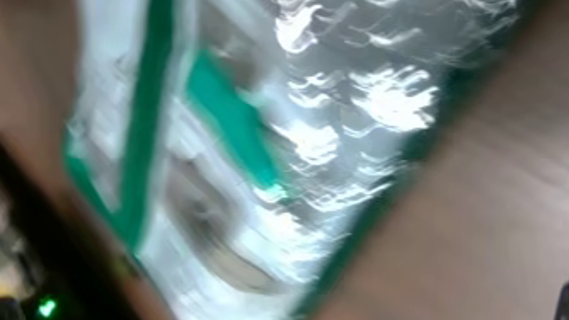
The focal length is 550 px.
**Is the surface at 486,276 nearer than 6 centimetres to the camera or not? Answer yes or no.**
No.

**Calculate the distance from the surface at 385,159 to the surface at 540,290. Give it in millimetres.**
37

